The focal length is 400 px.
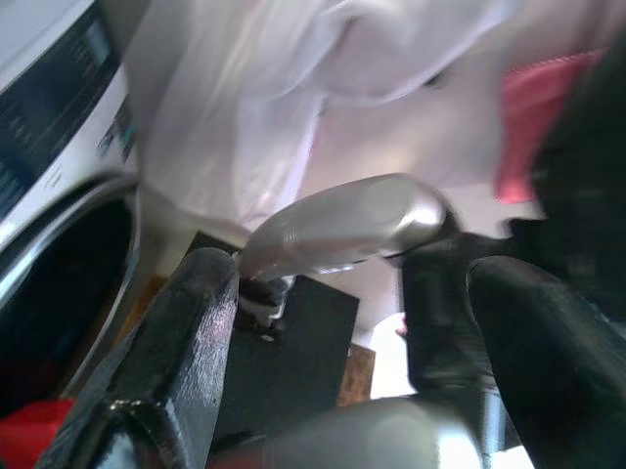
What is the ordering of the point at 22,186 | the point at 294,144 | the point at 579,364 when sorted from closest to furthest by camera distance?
the point at 579,364 < the point at 22,186 < the point at 294,144

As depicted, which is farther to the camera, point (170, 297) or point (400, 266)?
point (400, 266)

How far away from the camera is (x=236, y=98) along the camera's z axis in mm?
524

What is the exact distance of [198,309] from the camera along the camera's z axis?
0.224 ft

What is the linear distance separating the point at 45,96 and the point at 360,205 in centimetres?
33.4

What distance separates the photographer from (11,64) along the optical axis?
332 mm

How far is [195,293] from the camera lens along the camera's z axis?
72 mm

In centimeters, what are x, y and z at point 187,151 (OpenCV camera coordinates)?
(-19.8, -12.6, 60.8)

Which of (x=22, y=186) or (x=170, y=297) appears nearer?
(x=170, y=297)

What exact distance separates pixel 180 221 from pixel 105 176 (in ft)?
0.964

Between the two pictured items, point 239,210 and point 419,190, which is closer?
point 419,190

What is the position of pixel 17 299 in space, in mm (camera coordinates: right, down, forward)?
(-321, 70, 422)

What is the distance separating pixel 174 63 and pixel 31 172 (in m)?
0.217

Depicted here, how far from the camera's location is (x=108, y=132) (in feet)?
1.699

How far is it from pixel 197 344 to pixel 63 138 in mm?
465

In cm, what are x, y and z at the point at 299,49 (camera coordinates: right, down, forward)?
(-1.9, -21.1, 45.0)

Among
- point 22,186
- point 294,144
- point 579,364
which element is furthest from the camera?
point 294,144

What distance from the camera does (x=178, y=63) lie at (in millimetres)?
505

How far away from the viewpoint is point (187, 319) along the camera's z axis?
6.6 centimetres

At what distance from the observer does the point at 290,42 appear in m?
0.446

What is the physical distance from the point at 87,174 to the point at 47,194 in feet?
0.234

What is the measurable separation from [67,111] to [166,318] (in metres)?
0.460

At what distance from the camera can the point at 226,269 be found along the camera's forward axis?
0.088m
